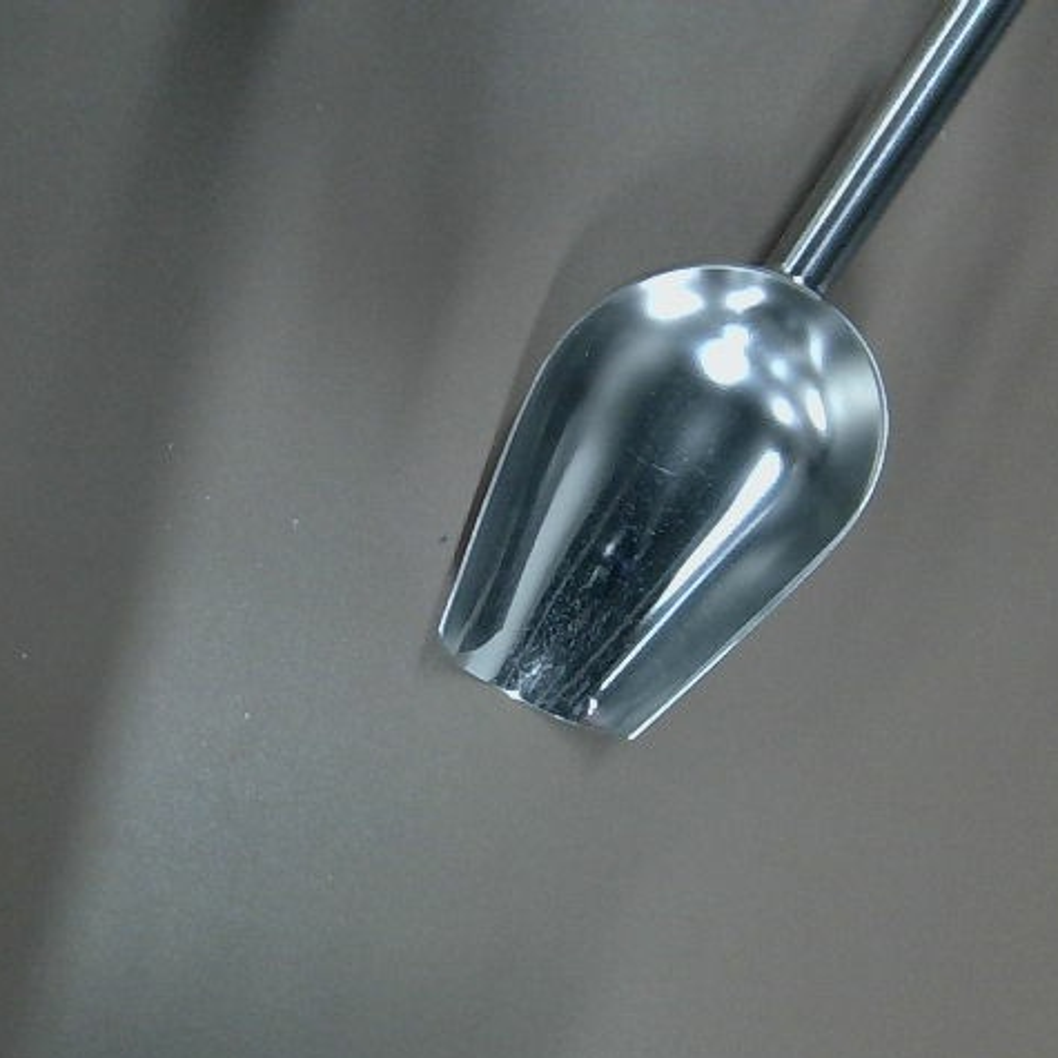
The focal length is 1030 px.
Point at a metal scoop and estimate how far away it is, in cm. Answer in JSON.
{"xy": [691, 457], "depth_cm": 29.7}
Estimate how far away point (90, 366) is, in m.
0.30
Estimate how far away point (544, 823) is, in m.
0.34
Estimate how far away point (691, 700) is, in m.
0.34
